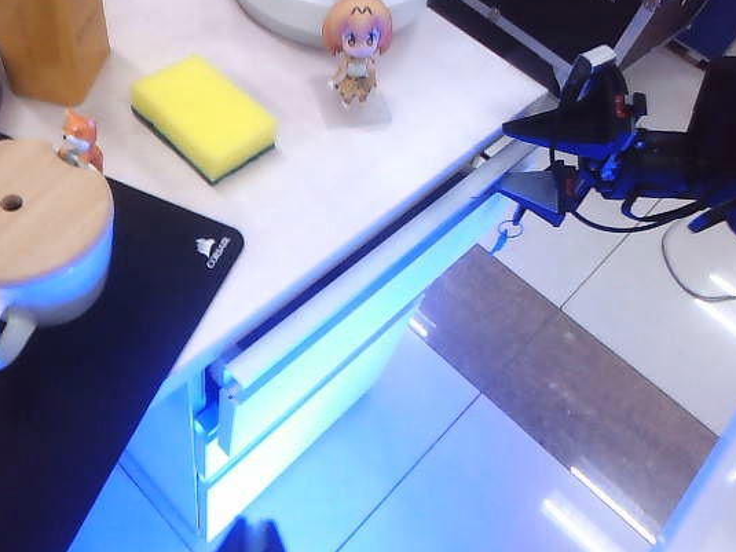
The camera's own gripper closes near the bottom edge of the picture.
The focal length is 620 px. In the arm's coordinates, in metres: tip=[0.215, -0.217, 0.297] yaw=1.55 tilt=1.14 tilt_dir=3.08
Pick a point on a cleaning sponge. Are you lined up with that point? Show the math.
Cleaning sponge: pixel (204, 116)
Going straight down, the gripper lands: below the picture
Offset right in the picture ≈ -0.063 m
Offset up in the picture ≈ 0.361 m
Picture right, in the arm's axes = (cos(yaw), sin(yaw)) = (cos(1.55), sin(1.55)) = (0.021, 1.000)
Picture up, in the arm's axes = (-sin(yaw), cos(yaw)) = (-1.000, 0.021)
Move = offset right * picture right + offset up * picture up = -0.063 * (0.021, 1.000) + 0.361 * (-1.000, 0.021) = (-0.362, -0.055) m
Target = tip + move = (0.215, -0.217) + (-0.362, -0.055) = (-0.147, -0.272) m
Distance to move = sqrt((-0.362)^2 + (-0.055)^2) = 0.366 m
Lined up (within 0.02 m)? 0.366 >= 0.02, so no
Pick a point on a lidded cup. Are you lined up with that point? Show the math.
Lidded cup: pixel (13, 230)
Going straight down, the gripper lands: below the picture
Offset right in the picture ≈ -0.143 m
Offset up in the picture ≈ 0.196 m
Picture right, in the arm's axes = (cos(yaw), sin(yaw)) = (cos(1.55), sin(1.55)) = (0.021, 1.000)
Picture up, in the arm's axes = (-sin(yaw), cos(yaw)) = (-1.000, 0.021)
Move = offset right * picture right + offset up * picture up = -0.143 * (0.021, 1.000) + 0.196 * (-1.000, 0.021) = (-0.199, -0.139) m
Target = tip + move = (0.215, -0.217) + (-0.199, -0.139) = (0.016, -0.356) m
Distance to move = sqrt((-0.199)^2 + (-0.139)^2) = 0.243 m
Lined up (within 0.02 m)? 0.243 >= 0.02, so no
